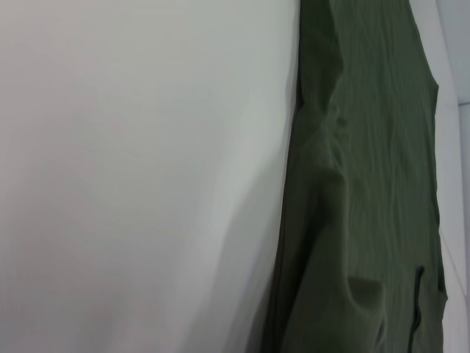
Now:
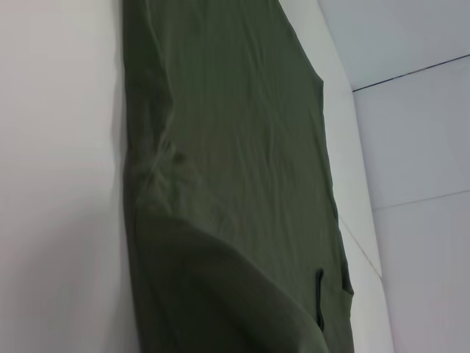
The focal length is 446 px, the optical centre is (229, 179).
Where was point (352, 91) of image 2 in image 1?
[458, 105]
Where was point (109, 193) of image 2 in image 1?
[285, 137]
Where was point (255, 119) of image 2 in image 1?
[383, 106]
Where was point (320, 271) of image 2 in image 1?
[421, 268]
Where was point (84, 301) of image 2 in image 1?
[266, 219]
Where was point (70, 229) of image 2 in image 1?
[262, 158]
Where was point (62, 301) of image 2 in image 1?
[255, 212]
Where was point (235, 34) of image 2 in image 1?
[375, 23]
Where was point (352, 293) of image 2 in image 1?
[446, 297]
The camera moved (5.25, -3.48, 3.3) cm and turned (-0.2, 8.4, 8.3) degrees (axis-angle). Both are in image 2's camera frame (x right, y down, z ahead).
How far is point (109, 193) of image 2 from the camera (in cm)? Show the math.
In image 1: (285, 137)
Lens distortion: small
Without the rotation = (285, 137) rotated by (0.2, -8.4, -8.3) degrees = (213, 133)
Shift in x = 213 − 109 = 104 px
Pixels from centre = 213 − 229 = -16 px
Depth = (focal length × move right − pixels from centre × move ahead) ÷ shift = (446 × 5.25 − (-16) × 3.3) ÷ 104 = (2341.5 − (-52.8)) ÷ 104 = 2394.3 ÷ 104 = 23.0 cm
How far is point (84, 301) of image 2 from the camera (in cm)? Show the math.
In image 1: (266, 219)
Lens distortion: small
Without the rotation = (266, 219) rotated by (0.2, -8.4, -8.3) degrees = (206, 216)
Shift in x = 206 − 84 = 122 px
Pixels from centre = 206 − 229 = -23 px
Depth = (focal length × move right − pixels from centre × move ahead) ÷ shift = (446 × 5.25 − (-23) × 3.3) ÷ 122 = (2341.5 − (-75.9)) ÷ 122 = 2417.4 ÷ 122 = 19.8 cm
